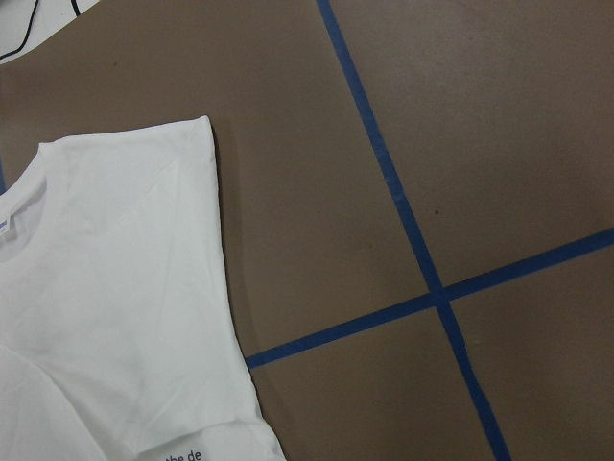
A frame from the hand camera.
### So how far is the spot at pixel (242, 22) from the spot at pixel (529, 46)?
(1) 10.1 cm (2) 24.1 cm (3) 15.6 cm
(2) 24.1 cm

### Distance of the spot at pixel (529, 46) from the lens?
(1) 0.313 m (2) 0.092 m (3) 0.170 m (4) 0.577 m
(1) 0.313 m

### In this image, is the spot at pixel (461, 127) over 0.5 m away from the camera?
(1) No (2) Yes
(1) No

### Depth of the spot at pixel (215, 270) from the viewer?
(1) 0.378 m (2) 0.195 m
(1) 0.378 m

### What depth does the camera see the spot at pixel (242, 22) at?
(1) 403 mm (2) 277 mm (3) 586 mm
(1) 403 mm

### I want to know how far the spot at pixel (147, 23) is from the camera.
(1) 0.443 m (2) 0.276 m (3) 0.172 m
(1) 0.443 m

